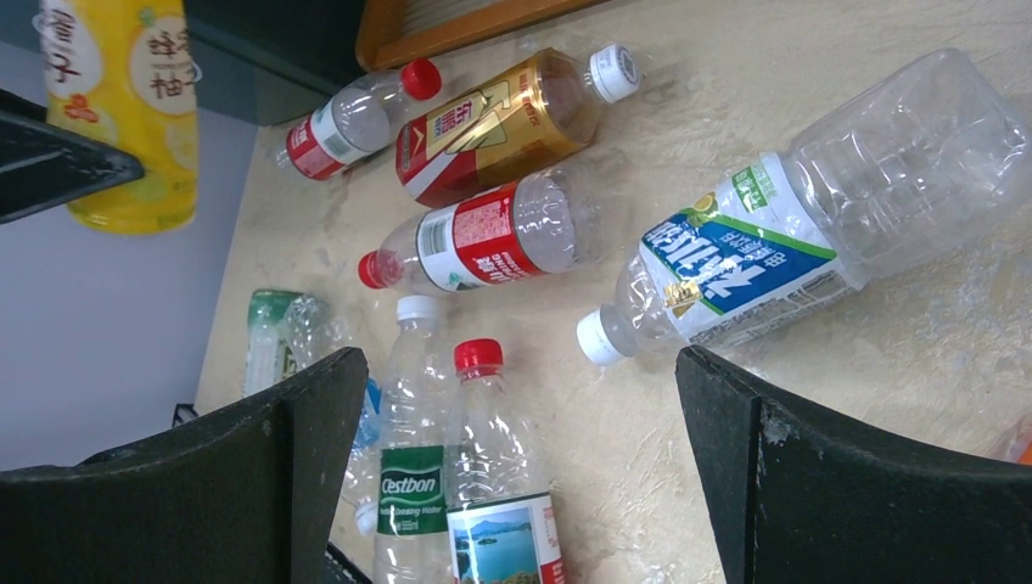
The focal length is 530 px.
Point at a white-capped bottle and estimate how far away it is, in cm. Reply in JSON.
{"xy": [897, 179], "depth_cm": 18.5}
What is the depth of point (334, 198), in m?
0.585
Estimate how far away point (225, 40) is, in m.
0.479
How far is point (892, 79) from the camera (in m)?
0.194
